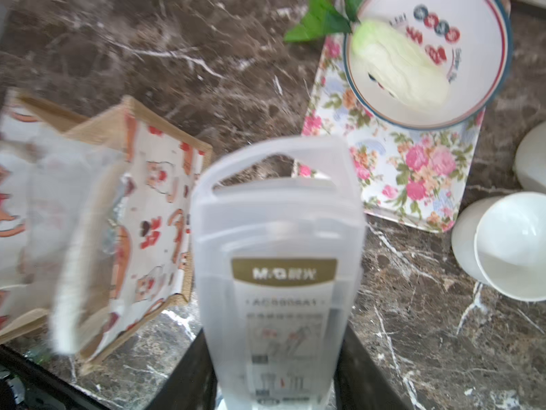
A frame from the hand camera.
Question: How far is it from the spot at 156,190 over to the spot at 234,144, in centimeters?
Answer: 13.9 centimeters

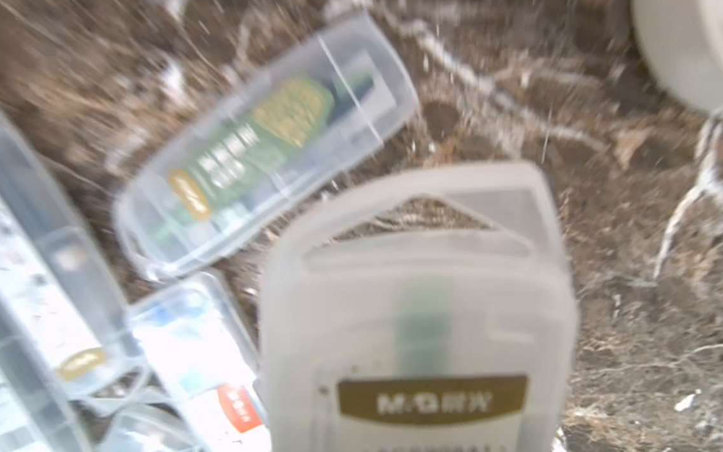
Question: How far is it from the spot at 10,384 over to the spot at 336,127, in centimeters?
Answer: 18.3 centimeters

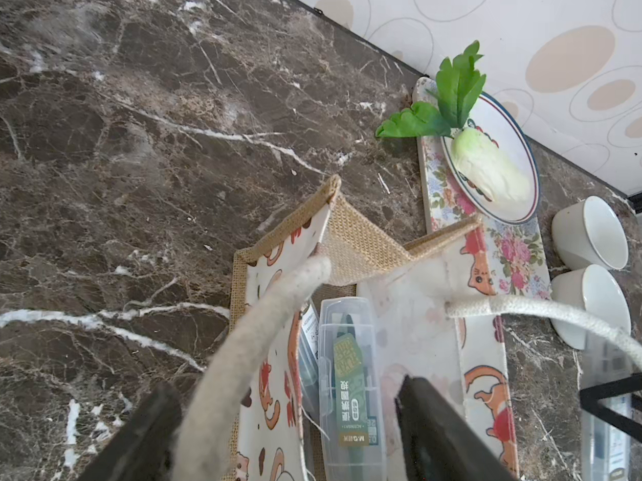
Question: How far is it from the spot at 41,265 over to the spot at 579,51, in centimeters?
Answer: 69.6 centimeters

